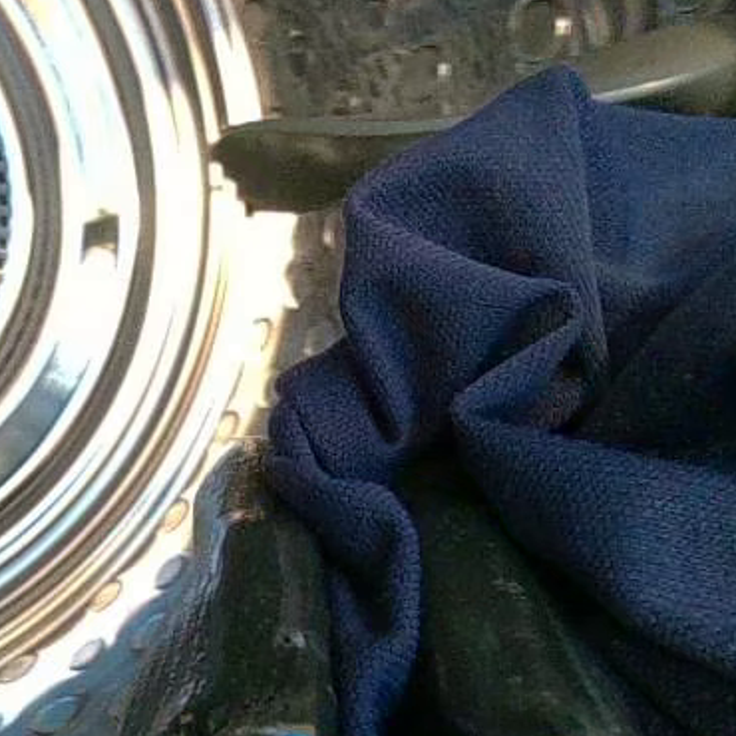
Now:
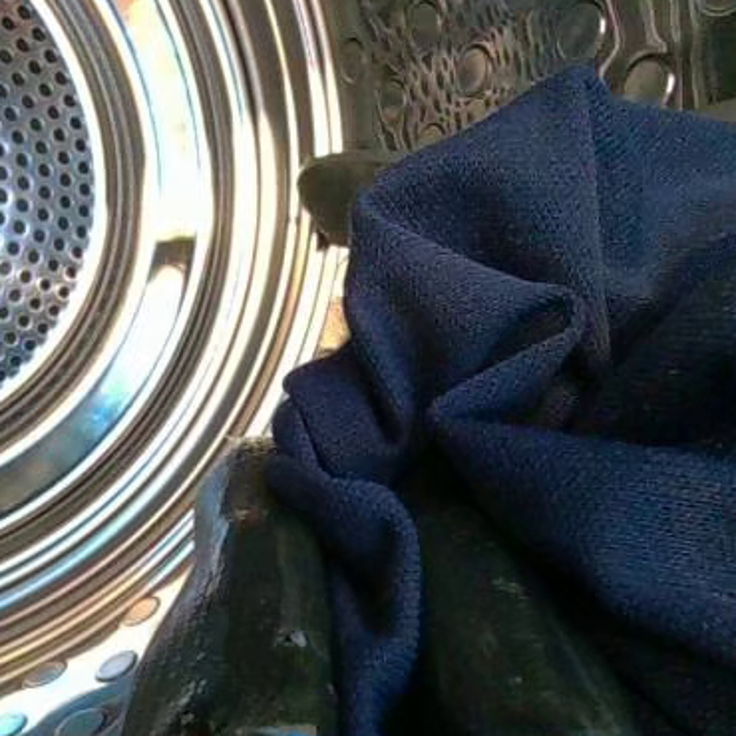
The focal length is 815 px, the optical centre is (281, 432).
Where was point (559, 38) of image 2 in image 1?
out of view
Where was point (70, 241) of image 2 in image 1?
out of view
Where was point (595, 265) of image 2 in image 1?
on the gripper
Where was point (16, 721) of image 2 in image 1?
out of view
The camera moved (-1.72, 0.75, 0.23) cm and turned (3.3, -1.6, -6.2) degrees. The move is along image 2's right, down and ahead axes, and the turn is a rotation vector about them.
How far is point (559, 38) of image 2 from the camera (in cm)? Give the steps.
In image 1: out of view, so can't triangulate
Depth: about 34.7 cm
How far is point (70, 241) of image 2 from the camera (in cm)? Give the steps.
In image 1: out of view, so can't triangulate
Depth: about 50.5 cm
